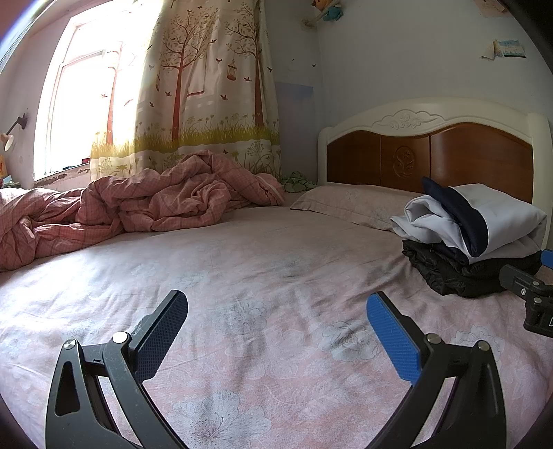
does the camera sit more than 70 cm from the curtain near x=193, y=85
(Y/N) Y
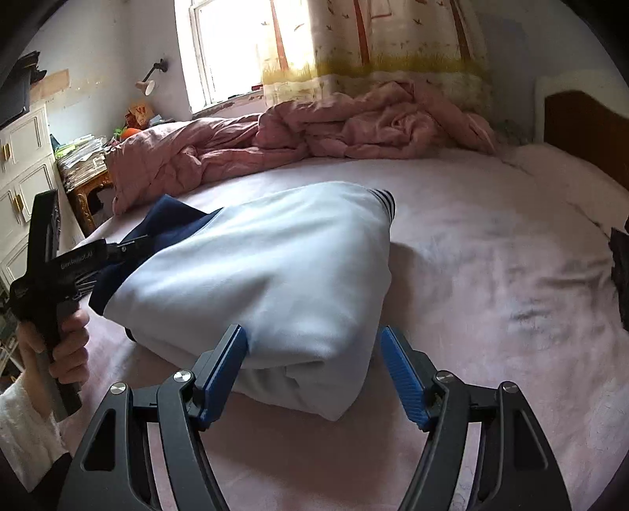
does the camera sit more than 40 cm from the rumpled pink quilt near x=314, y=125
(Y/N) Y
